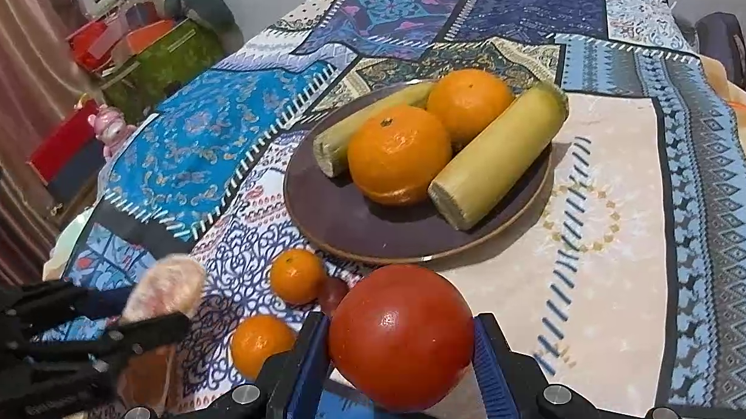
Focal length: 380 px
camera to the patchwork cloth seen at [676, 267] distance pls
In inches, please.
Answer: approximately 6.9 in
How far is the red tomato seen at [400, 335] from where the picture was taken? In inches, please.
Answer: approximately 4.1 in
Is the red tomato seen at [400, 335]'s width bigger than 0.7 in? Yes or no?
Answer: yes
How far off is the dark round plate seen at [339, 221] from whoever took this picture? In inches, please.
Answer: approximately 9.9 in
